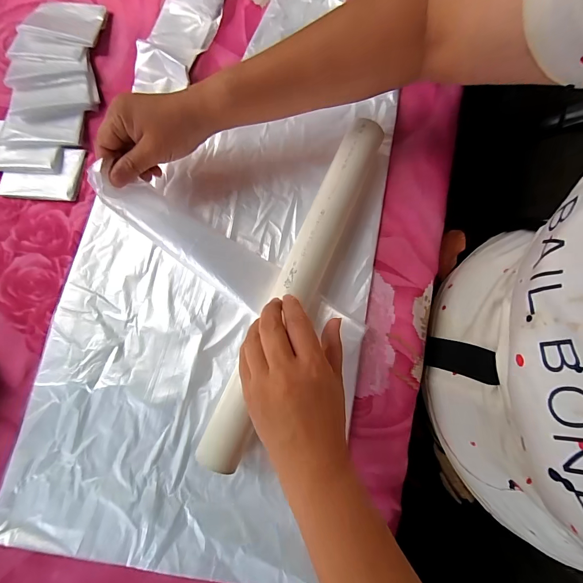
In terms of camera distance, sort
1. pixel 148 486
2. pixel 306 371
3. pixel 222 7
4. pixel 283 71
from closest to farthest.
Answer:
1. pixel 306 371
2. pixel 283 71
3. pixel 148 486
4. pixel 222 7

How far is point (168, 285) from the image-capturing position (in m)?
0.337

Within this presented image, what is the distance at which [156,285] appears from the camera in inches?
13.23

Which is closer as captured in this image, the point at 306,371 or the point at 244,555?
the point at 306,371

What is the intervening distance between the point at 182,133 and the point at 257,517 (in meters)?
0.353

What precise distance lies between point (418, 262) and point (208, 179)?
244 mm

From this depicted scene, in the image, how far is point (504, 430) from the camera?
11.42 inches

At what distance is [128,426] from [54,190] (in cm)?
26.2

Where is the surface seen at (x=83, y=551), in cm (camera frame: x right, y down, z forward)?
(-18.4, 23.0, 28.7)

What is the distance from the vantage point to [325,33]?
0.262 metres

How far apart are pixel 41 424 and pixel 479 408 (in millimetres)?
412

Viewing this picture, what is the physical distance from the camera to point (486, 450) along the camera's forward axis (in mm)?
303

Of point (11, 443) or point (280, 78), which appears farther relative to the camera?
point (11, 443)

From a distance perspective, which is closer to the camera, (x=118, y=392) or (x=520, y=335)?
(x=520, y=335)

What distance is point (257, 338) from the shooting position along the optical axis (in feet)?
0.766

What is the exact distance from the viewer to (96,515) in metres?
0.292

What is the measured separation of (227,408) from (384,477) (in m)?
0.163

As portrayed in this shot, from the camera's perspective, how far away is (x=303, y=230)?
31.9 cm

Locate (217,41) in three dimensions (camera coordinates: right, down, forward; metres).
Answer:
(-0.088, -0.297, 0.386)

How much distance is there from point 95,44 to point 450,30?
384 mm

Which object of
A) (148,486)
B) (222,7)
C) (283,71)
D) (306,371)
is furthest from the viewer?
(222,7)

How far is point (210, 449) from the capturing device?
0.892ft

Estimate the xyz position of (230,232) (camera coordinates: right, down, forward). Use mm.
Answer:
(-66, -64, 350)
